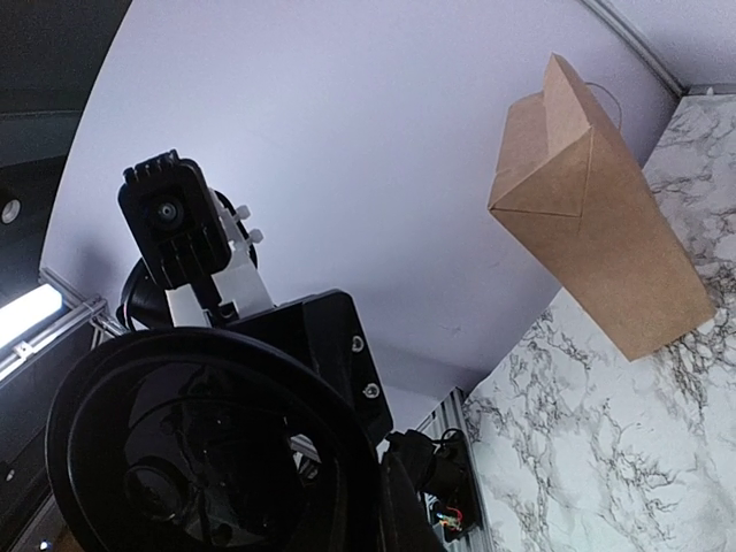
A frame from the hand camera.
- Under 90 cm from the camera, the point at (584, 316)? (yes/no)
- yes
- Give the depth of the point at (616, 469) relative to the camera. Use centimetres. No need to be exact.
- Its depth is about 32 cm.
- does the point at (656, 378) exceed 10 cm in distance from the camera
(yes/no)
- yes
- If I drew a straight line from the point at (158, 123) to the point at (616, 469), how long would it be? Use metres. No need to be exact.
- I'd say 0.84 m.
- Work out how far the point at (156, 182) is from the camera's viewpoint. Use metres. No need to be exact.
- It's roughly 0.14 m from the lens.
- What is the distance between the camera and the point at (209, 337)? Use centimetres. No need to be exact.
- Somewhere near 8 cm.
